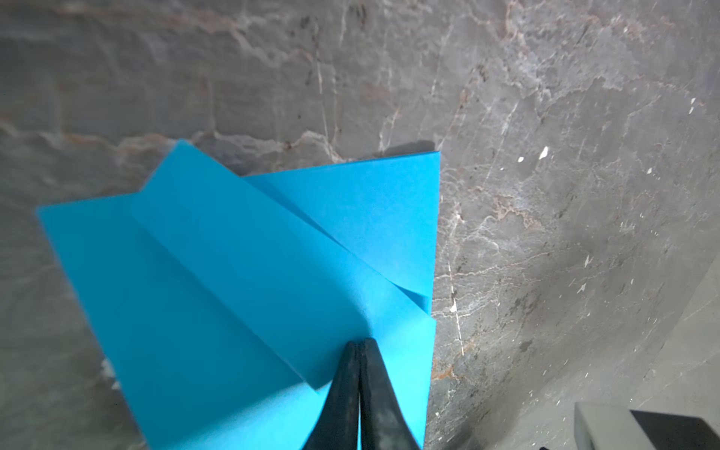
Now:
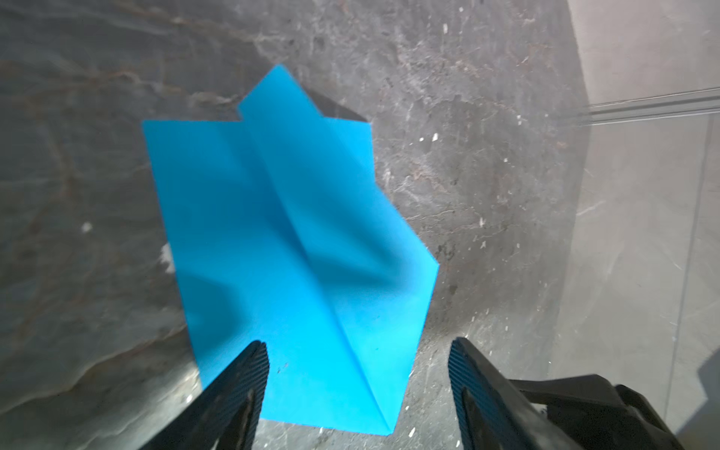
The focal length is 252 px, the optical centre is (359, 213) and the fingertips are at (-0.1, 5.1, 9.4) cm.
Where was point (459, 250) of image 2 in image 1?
[545, 300]
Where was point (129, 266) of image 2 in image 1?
[55, 390]
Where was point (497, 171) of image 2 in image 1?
[632, 188]
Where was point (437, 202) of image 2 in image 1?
[526, 245]
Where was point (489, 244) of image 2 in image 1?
[591, 286]
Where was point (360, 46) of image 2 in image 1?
[437, 12]
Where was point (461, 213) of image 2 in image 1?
[559, 255]
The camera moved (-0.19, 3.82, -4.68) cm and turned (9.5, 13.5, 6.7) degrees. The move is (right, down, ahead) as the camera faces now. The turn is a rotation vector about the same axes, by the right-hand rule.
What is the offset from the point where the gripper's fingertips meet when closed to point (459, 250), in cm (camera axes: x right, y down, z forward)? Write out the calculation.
Same point in image 1: (545, 300)
Lens distortion: small
Corrected for the turn = (545, 300) rotated by (-9.5, -13.5, -6.7) degrees = (484, 316)
Shift in y = 316 − 250 = 66 px
Pixels from centre = 316 − 213 = 103 px
Depth = (focal length × move down − pixels from centre × move ahead) ÷ shift = (252 × 3.82 − 103 × (-4.68)) ÷ 66 = (962.64 − (-482.04)) ÷ 66 = 1444.68 ÷ 66 = 21.9 cm
Right of the camera ≈ 8.6 cm
Down from the camera ≈ 3.0 cm
Offset = (right, down, depth) − fingertips = (8.6, 3.0, 21.9) − (-0.1, 5.1, 9.4) = (8.7, -2.1, 12.5) cm
If I closed now, would that point be between the fingertips? no
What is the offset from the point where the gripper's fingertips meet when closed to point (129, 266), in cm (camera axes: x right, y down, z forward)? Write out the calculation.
Same point in image 1: (55, 390)
Lens distortion: small
Corrected for the turn = (55, 390) rotated by (-9.5, -13.5, -6.7) degrees = (-220, 652)
Shift in y = 652 − 266 = 386 px
Pixels from centre = 652 − 213 = 439 px
Depth = (focal length × move down − pixels from centre × move ahead) ÷ shift = (252 × 3.82 − 439 × (-4.68)) ÷ 386 = (962.64 − (-2054.52)) ÷ 386 = 3017.16 ÷ 386 = 7.8 cm
Right of the camera ≈ -7.2 cm
Down from the camera ≈ 1.5 cm
Offset = (right, down, depth) − fingertips = (-7.2, 1.5, 7.8) − (-0.1, 5.1, 9.4) = (-7.1, -3.6, -1.6) cm
If I closed now, would that point be between the fingertips? no
